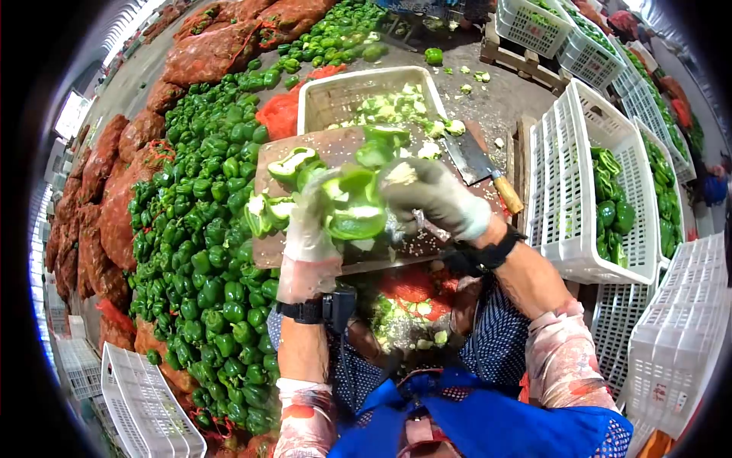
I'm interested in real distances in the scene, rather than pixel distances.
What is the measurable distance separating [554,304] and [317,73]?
3.768ft

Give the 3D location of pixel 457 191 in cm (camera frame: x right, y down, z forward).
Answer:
(7.3, -4.7, 23.4)

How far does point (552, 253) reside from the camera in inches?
17.86

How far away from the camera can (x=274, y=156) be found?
0.467 metres

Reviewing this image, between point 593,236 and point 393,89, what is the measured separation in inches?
24.62

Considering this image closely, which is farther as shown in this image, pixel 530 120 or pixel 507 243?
pixel 530 120

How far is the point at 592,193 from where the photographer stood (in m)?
0.320

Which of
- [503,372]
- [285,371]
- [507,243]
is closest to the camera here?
[507,243]

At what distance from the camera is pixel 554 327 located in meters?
0.214

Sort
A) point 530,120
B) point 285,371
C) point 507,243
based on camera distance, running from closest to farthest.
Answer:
point 507,243 < point 285,371 < point 530,120

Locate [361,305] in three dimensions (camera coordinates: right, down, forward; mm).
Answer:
(-74, 205, 674)

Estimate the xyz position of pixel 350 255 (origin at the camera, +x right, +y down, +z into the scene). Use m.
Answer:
(-0.068, 0.036, 0.443)

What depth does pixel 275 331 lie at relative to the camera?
320mm

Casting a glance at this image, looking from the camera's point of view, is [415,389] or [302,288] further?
[415,389]

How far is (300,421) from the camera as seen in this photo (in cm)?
21.5

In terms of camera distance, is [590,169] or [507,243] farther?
[590,169]

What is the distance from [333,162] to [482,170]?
31.2 cm

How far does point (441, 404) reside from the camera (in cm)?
21.4

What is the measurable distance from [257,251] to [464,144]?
49.9cm

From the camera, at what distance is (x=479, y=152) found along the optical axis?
0.457 meters

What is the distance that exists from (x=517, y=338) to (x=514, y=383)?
0.100 m

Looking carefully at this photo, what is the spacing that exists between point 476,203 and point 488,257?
69mm

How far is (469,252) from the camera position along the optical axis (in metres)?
0.279
